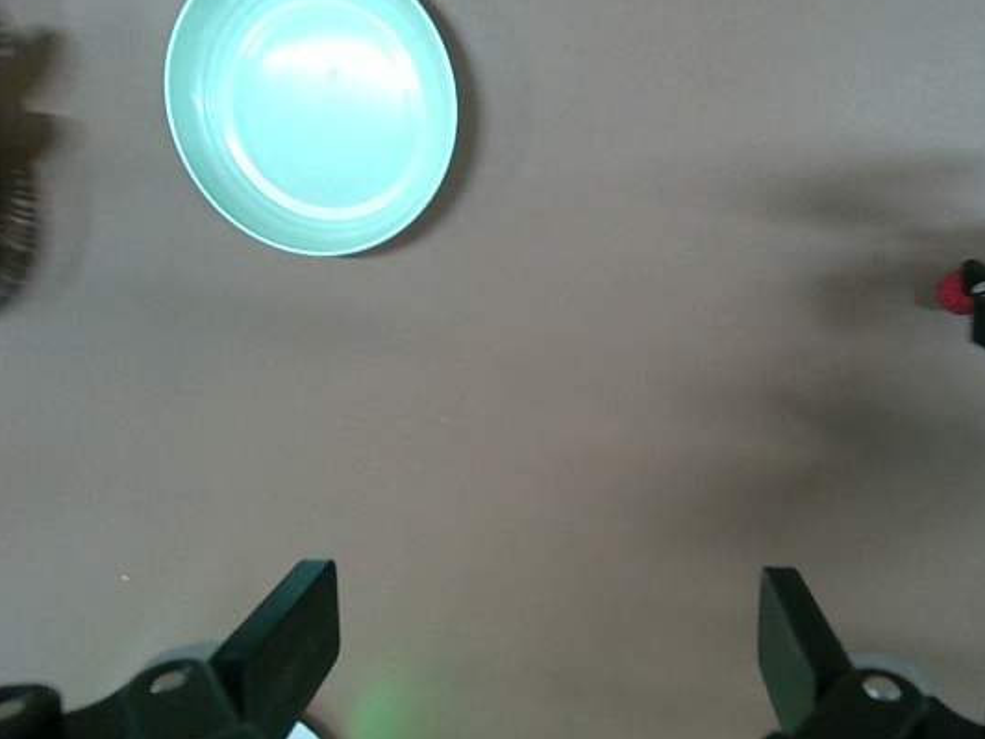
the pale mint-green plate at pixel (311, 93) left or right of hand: left
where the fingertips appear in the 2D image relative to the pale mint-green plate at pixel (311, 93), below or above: below
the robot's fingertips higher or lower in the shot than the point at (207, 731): higher
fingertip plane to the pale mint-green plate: 13.4in
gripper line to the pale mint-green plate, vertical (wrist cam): up: 7.7in
